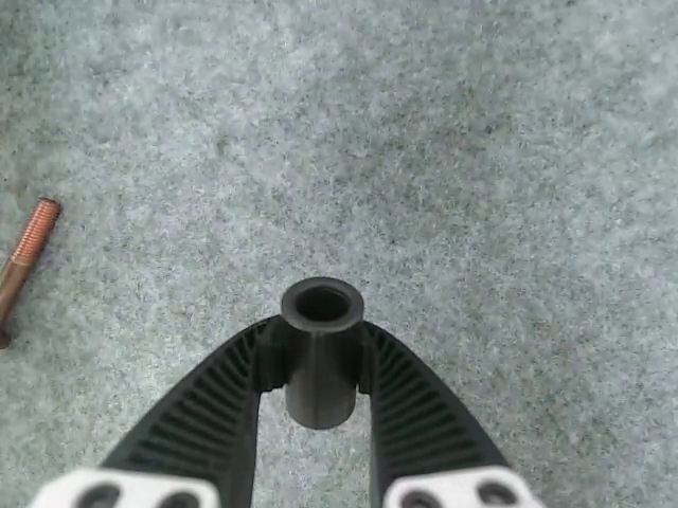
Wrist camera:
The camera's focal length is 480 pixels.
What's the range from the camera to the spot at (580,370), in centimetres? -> Close to 18.5 cm.
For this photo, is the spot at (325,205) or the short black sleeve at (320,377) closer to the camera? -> It looks like the short black sleeve at (320,377) is nearer.
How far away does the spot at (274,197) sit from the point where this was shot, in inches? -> Close to 7.9 in.
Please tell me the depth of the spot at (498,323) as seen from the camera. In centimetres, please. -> Somewhere near 18.9 cm.
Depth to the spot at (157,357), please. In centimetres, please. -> Roughly 20.9 cm from the viewpoint.
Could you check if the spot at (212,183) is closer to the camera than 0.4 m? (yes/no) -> yes
